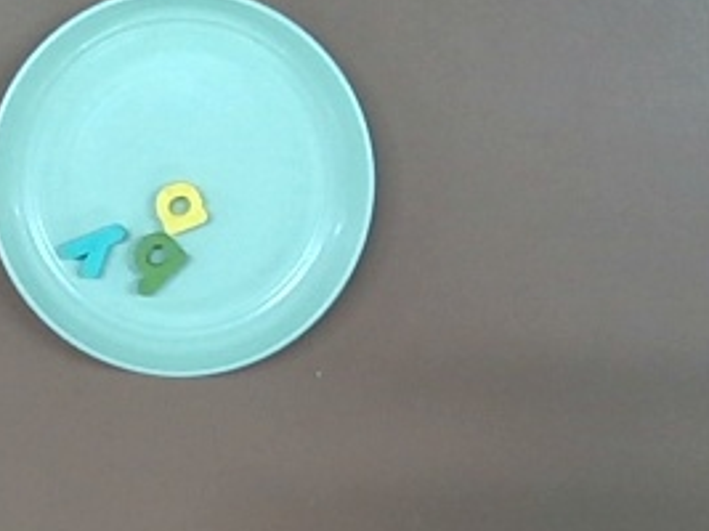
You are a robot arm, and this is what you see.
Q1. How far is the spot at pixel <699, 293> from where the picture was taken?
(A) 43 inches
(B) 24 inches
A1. B

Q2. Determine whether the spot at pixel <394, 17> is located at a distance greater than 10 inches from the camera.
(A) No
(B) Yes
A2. B

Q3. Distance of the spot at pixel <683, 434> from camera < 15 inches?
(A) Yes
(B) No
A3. B

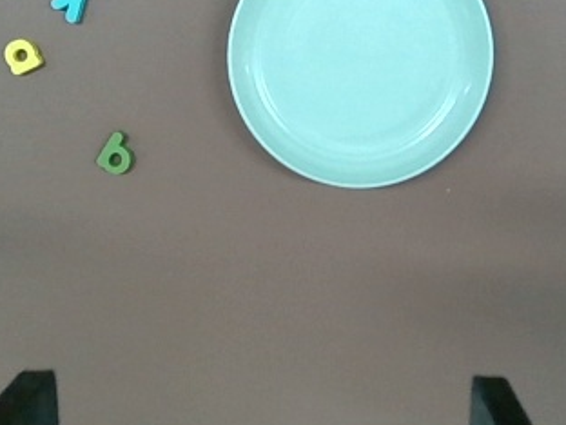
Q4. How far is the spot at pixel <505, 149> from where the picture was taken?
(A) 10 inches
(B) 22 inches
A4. B

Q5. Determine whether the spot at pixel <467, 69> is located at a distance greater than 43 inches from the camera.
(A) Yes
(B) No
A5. B

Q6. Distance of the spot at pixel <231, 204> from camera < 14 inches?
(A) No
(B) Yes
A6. A

